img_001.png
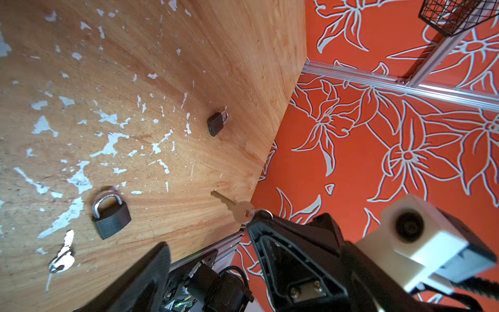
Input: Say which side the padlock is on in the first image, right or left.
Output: left
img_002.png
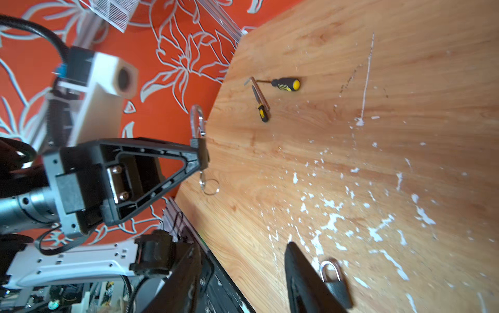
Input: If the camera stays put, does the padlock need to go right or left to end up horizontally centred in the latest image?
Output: left
